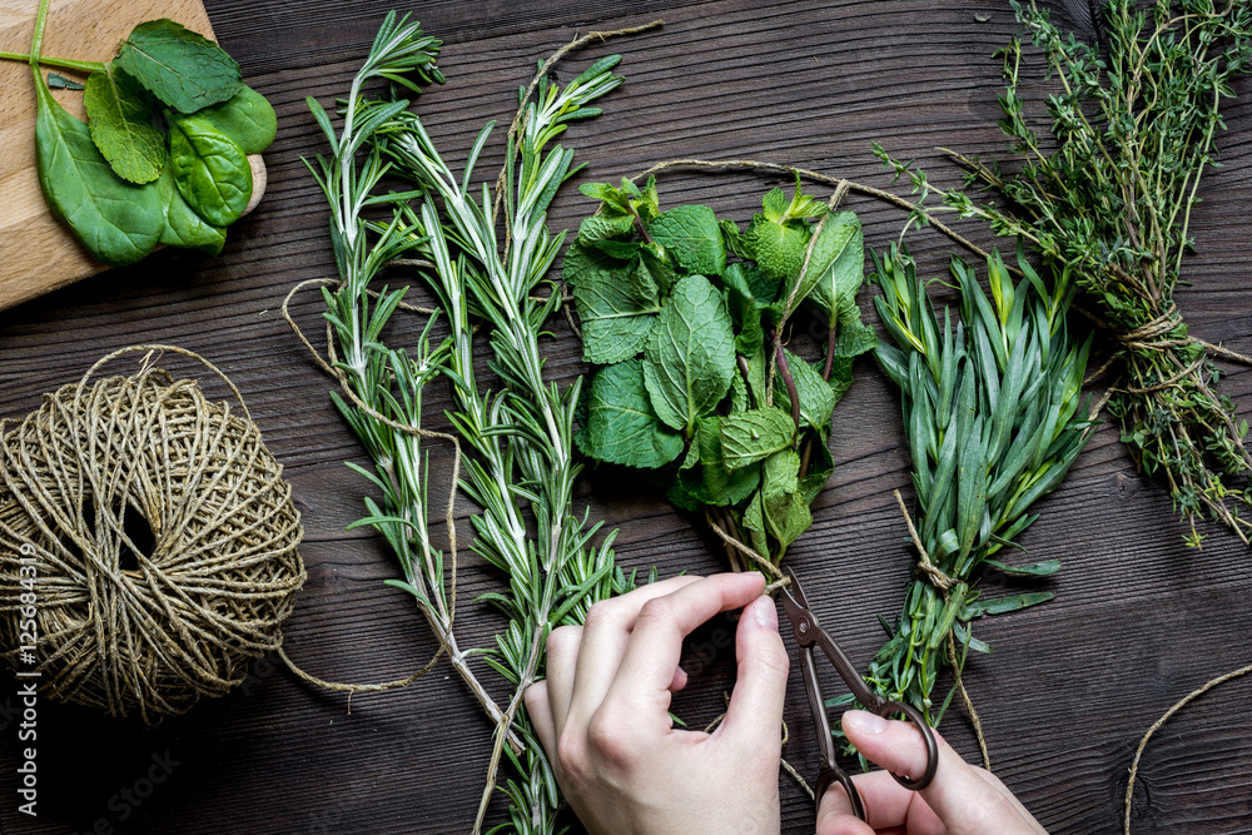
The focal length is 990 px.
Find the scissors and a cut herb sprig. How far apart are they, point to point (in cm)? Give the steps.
Scissors: at (860, 694), depth ≈ 34.7 cm
Cut herb sprig: at (975, 448), depth ≈ 38.3 cm
Offset in the image plane ≈ 10.0 cm
Depth offset = 38.3 − 34.7 = 3.6 cm
Straight-line distance = √(offset in the image plane² + depth offset²) = √(10.0² + 3.6²) = 10.6 cm
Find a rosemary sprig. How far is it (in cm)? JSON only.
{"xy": [363, 328], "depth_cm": 40.1}
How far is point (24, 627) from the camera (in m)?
0.336
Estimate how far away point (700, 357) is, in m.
0.369
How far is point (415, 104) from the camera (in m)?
0.413
